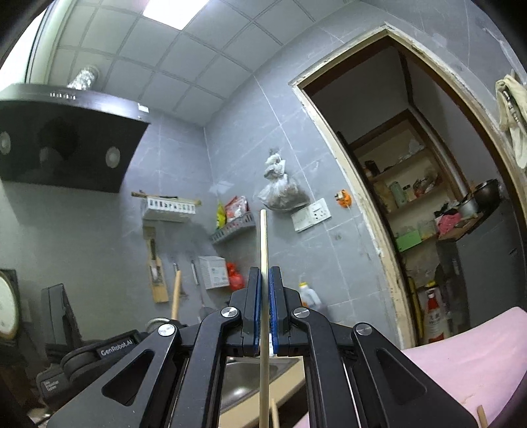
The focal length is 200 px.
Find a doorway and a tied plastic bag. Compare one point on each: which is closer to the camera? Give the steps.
Doorway: at (398, 140), depth ≈ 164.6 cm
Tied plastic bag: at (282, 195), depth ≈ 82.8 cm
Comparison: 82.8 < 164.6
Closer: tied plastic bag
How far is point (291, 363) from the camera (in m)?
0.532
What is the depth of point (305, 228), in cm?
84.3
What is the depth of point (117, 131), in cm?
49.1
